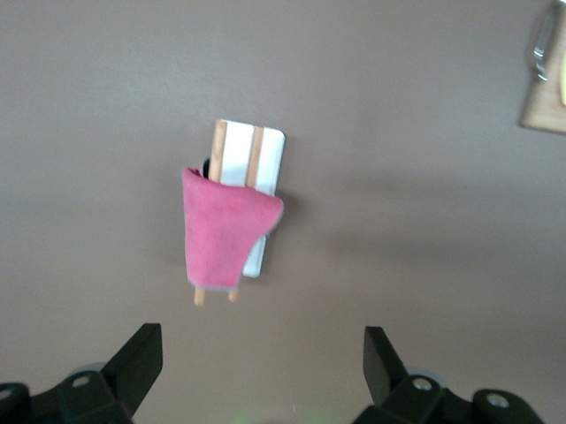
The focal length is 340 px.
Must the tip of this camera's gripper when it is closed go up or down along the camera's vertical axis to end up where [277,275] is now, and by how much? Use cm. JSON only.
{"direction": "down", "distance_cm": 3.7}

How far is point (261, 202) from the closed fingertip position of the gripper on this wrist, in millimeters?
275

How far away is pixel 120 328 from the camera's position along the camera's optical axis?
61.4 centimetres

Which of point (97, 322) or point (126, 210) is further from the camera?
point (97, 322)

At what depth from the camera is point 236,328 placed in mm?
601

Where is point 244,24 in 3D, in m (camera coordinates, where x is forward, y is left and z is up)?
(0.486, 0.059, 0.274)

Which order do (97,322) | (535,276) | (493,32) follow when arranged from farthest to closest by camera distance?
(97,322), (535,276), (493,32)

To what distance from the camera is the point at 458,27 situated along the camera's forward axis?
0.472 m

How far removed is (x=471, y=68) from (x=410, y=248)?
279mm

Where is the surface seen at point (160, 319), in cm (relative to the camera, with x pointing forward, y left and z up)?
(60.6, 22.2, -18.4)

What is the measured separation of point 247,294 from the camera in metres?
0.585

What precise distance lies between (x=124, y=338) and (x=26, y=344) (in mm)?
189

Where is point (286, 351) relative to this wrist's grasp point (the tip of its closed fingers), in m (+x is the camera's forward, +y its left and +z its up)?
(0.442, -0.012, -0.178)

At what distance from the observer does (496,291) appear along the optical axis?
558mm

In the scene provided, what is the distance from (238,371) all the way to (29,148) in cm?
51.4

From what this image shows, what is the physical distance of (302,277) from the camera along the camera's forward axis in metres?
0.573

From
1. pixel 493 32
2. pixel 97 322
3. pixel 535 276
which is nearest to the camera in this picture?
pixel 493 32

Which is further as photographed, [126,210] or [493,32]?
[126,210]

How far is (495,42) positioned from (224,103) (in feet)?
1.293

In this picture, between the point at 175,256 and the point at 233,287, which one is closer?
the point at 233,287

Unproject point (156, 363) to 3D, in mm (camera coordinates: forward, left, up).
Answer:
(145, 55, -63)

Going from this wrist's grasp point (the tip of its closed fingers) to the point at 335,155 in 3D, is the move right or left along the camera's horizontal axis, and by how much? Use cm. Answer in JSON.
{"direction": "right", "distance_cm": 8.6}

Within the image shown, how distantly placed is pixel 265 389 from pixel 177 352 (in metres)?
0.175

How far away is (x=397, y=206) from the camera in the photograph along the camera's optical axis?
53.5 cm

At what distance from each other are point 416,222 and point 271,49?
34.1cm

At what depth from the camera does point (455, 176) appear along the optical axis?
52.0 cm

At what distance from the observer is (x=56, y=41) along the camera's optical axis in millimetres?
504
